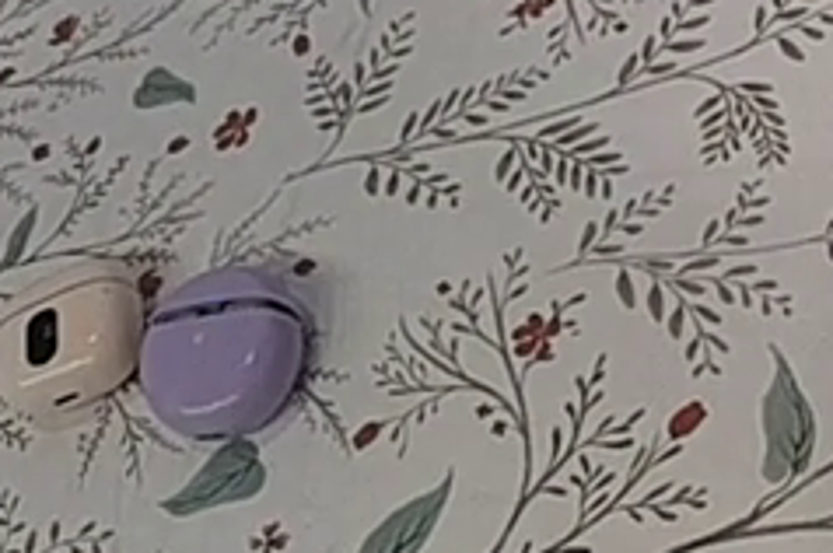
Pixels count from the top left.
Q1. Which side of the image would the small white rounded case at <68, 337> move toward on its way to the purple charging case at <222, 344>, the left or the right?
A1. right

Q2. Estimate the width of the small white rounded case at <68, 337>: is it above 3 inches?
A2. No.

